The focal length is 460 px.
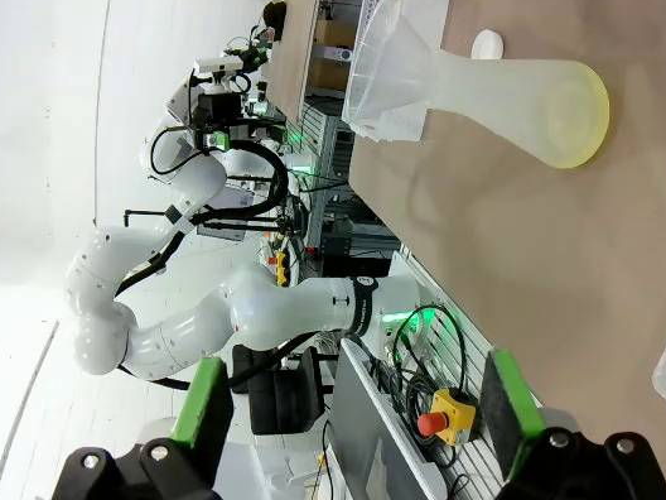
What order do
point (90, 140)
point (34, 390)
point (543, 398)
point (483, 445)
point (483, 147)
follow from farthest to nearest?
point (90, 140)
point (34, 390)
point (483, 445)
point (483, 147)
point (543, 398)

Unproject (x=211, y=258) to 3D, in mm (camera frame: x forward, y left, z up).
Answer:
(4318, 1169, -80)

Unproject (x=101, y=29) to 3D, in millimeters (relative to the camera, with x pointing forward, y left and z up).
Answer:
(3598, 2182, 2059)

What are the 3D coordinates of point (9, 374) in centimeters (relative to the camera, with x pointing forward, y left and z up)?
(282.3, 247.9, -96.1)

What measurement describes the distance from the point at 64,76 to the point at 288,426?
3692 millimetres

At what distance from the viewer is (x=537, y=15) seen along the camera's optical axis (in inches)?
16.91

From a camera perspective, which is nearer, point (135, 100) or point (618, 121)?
point (618, 121)

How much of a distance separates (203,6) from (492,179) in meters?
4.193

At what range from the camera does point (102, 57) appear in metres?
3.701

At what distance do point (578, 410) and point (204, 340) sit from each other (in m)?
0.680

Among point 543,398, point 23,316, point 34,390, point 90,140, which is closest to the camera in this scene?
point 543,398

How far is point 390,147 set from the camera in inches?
31.91

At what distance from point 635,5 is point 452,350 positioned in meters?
0.664

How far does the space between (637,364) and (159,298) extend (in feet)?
14.173

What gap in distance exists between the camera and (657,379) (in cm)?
22.1

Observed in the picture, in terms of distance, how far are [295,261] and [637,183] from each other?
176.7 centimetres

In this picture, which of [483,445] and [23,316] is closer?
[483,445]

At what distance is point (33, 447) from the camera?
243.0 centimetres

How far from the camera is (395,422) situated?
925 millimetres

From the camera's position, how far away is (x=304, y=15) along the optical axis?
1.637 meters

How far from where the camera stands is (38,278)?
152.58 inches

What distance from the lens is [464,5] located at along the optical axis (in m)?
0.574

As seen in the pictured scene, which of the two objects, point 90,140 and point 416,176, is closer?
point 416,176
